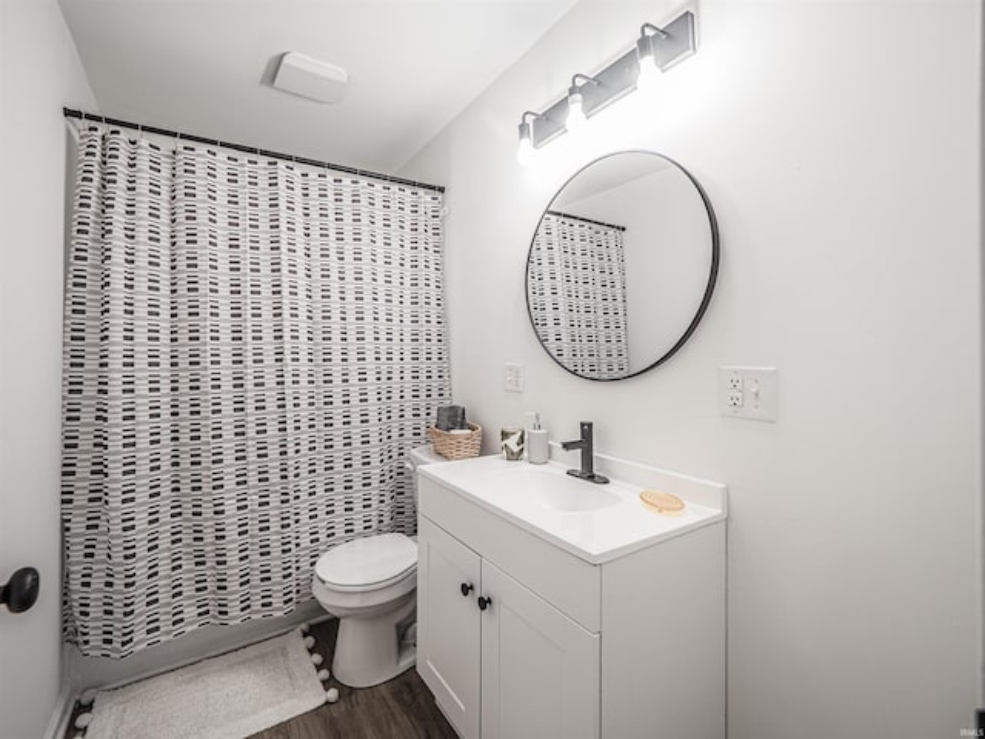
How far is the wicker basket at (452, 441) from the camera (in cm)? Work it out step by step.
Endpoints: (430, 441), (482, 441)
Physical size ≈ 22.6 cm
Size in pixels = 482 - 430 = 52 px
Focal length ≈ 450 px
Distance from the camera = focal length * physical size / size in pixels = 450 * 22.6 / 52 = 195.6 cm
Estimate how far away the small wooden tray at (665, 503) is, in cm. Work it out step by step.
Endpoints: (639, 498), (685, 506)
Physical size ≈ 11.9 cm
Size in pixels = sqrt((685 - 639)^2 + (506 - 498)^2) = 47 px
Distance from the camera = focal length * physical size / size in pixels = 450 * 11.9 / 47 = 113.9 cm
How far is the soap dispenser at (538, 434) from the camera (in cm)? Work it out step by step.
Endpoints: (535, 411), (537, 464)
Physical size ≈ 19.5 cm
Size in pixels = sqrt((537 - 535)^2 + (464 - 411)^2) = 53 px
Distance from the camera = focal length * physical size / size in pixels = 450 * 19.5 / 53 = 165.6 cm
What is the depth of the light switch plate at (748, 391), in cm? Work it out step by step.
Endpoints: (720, 394), (777, 394)
Physical size ≈ 13.9 cm
Size in pixels = 777 - 720 = 57 px
Distance from the camera = focal length * physical size / size in pixels = 450 * 13.9 / 57 = 109.7 cm
